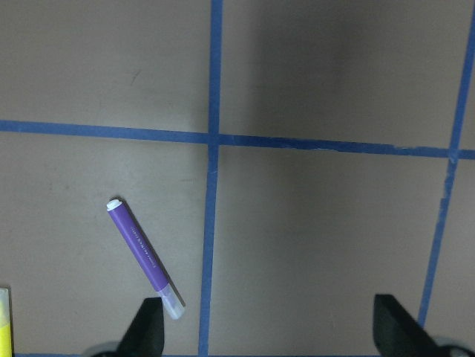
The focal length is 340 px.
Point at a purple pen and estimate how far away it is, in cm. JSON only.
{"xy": [117, 211], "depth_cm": 31.7}
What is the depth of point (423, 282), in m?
0.373
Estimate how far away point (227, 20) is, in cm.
29.7
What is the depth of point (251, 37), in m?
0.301
